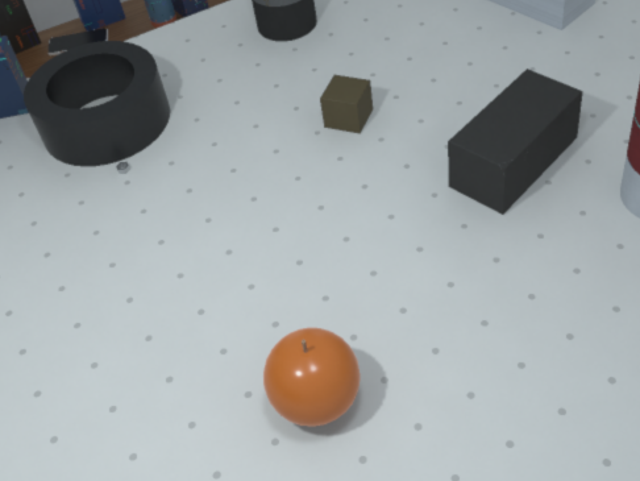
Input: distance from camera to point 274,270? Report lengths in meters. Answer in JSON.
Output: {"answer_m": 0.627}
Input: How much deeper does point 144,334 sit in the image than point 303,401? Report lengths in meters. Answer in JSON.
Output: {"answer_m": 0.100}
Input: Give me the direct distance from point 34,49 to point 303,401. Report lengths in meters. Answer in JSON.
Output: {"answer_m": 1.840}
